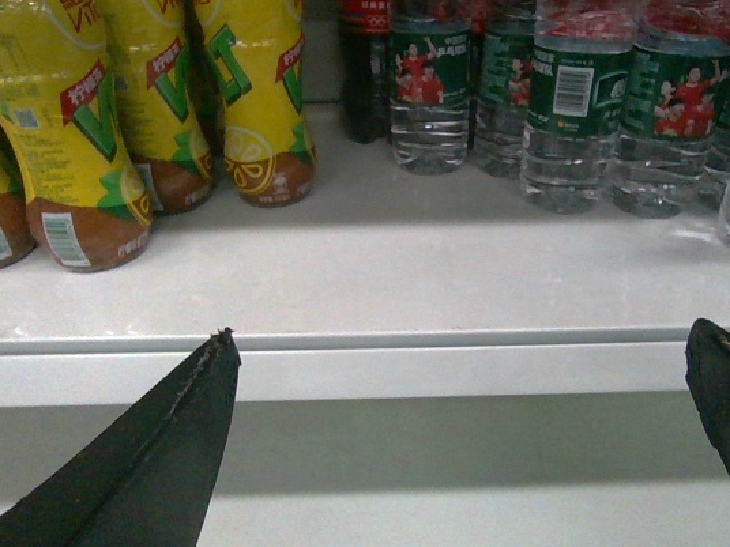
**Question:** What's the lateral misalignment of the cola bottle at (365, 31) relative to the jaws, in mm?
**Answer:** 43mm left or so.

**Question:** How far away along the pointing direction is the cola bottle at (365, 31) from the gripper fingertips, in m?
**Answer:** That'd be 0.399m.

